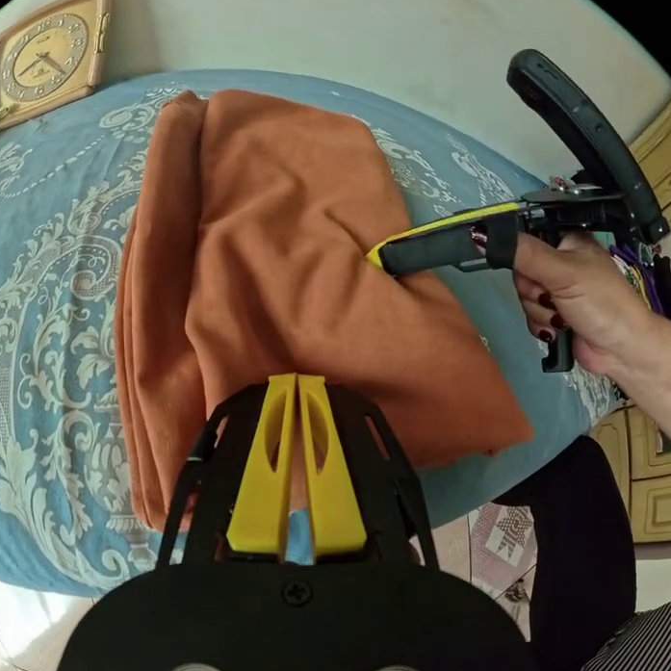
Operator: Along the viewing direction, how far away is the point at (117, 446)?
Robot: 18.7 cm
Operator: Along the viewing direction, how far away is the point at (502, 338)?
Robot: 43.9 cm
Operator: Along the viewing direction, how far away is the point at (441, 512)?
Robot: 27.9 cm
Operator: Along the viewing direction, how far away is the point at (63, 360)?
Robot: 19.6 cm
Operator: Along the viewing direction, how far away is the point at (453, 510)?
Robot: 28.7 cm
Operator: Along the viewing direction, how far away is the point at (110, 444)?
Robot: 18.4 cm
